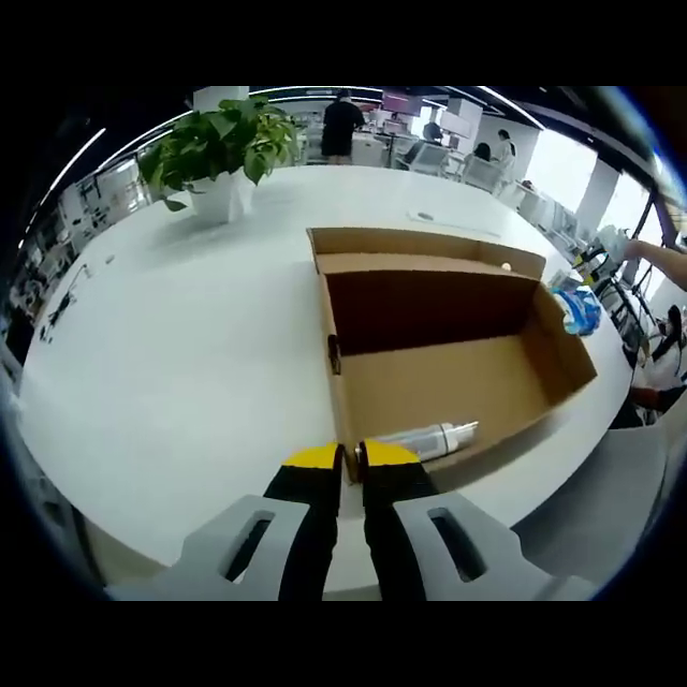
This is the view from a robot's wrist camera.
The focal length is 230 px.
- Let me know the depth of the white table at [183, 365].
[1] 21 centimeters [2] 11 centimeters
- [1]
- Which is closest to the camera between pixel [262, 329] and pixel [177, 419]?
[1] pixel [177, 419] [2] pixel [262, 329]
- [1]
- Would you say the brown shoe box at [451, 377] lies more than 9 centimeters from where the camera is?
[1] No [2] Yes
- [2]
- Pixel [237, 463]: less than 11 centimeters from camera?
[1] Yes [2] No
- [2]
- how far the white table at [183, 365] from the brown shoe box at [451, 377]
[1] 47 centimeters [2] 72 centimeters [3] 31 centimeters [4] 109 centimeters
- [3]
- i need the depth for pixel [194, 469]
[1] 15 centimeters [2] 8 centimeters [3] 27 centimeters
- [1]
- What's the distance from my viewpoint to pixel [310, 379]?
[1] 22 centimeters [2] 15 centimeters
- [1]
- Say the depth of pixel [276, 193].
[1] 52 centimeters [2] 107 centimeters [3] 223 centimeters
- [1]
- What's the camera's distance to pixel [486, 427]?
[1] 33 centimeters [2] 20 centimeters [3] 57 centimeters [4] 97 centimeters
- [2]
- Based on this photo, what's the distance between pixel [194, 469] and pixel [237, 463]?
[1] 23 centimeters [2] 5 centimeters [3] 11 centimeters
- [2]
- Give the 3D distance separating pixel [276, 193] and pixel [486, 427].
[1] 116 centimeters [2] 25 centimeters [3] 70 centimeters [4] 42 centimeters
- [3]
